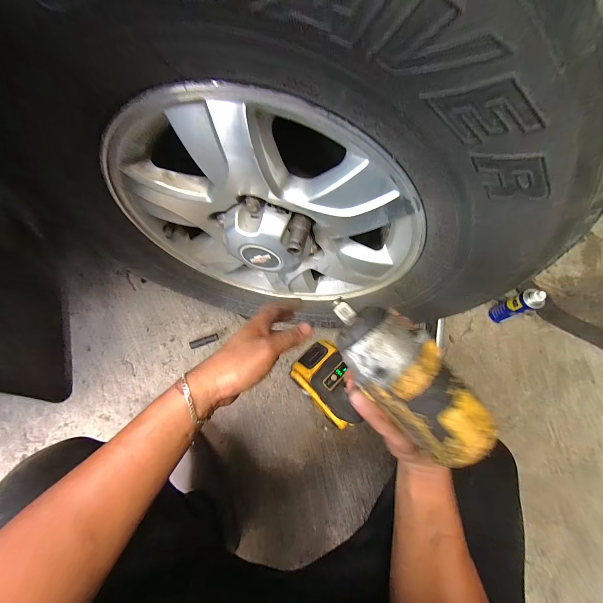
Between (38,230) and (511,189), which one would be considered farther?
(38,230)

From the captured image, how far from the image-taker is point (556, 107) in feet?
0.525

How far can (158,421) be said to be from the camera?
23.6cm

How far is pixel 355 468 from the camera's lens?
2.199 ft

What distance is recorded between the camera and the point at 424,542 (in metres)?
0.263

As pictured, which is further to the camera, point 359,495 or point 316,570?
point 359,495

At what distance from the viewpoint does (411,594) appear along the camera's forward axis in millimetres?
262

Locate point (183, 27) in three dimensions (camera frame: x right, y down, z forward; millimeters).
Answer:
(-69, -161, 159)

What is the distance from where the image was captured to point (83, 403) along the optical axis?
731mm

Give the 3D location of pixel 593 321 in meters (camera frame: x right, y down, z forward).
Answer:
(0.851, 0.059, 0.793)

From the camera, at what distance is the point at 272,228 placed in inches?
13.98

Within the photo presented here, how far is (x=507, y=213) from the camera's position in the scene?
0.774 ft

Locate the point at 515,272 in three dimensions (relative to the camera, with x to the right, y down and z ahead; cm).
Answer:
(24.4, -3.4, 31.1)

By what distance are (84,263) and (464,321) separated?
1146mm

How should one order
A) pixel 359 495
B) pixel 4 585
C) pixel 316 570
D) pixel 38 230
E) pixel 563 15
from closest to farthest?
pixel 563 15
pixel 4 585
pixel 316 570
pixel 38 230
pixel 359 495

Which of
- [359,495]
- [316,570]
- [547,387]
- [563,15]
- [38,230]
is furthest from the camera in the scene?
[547,387]

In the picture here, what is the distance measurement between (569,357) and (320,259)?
79.8cm

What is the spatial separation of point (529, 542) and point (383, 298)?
2.194ft

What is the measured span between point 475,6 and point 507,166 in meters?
0.103

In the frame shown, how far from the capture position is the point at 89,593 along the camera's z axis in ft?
0.677

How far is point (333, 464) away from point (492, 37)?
2.482 ft

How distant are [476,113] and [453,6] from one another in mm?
58
